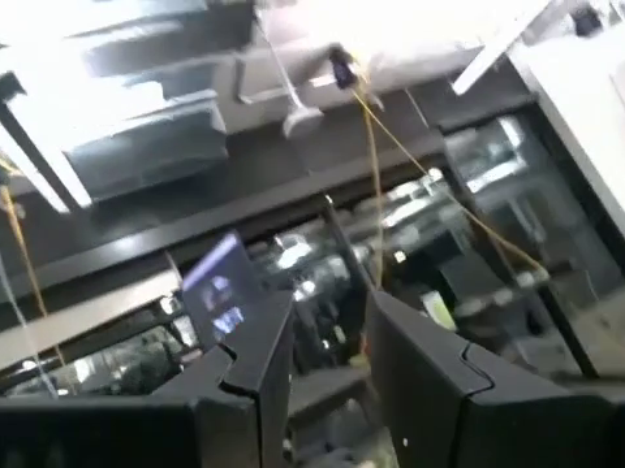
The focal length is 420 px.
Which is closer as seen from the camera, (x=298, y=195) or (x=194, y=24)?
(x=194, y=24)

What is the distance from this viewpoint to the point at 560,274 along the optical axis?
270.5 centimetres

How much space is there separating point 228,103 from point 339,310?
6.537ft

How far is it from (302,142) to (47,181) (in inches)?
94.74

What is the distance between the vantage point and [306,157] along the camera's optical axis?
397.5cm

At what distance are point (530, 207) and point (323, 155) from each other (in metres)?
2.337

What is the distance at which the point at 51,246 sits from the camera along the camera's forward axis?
3.194m

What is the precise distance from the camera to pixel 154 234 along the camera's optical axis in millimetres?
3423

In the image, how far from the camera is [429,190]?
4306mm

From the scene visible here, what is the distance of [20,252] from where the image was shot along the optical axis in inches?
123.28

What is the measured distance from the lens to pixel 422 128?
172.12 inches

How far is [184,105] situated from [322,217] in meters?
1.624

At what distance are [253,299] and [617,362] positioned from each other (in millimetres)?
2868

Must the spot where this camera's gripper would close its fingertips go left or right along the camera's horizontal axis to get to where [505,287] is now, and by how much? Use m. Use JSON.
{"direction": "right", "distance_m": 1.224}

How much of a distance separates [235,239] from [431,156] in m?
3.530

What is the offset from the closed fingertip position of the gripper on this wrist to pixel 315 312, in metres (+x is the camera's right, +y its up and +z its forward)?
(0.020, -0.672, 3.598)

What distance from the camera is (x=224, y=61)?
2.799 meters

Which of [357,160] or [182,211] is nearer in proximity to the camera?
[182,211]

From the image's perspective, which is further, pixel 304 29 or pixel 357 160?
pixel 357 160

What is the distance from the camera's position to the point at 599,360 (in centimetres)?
304.7

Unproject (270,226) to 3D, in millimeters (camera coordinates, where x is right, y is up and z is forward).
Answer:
(-380, 64, 3773)

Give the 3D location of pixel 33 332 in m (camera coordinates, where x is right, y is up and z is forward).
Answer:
(-2.119, -0.747, 3.091)

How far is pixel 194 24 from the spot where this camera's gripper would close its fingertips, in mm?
2602

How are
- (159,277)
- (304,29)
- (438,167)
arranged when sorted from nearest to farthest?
(304,29) < (159,277) < (438,167)

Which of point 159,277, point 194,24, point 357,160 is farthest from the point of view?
point 357,160

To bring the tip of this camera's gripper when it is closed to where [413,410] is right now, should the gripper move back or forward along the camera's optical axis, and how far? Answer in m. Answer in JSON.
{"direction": "back", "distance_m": 0.034}

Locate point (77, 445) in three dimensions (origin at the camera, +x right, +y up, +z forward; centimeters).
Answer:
(-2.0, -1.8, 3.4)
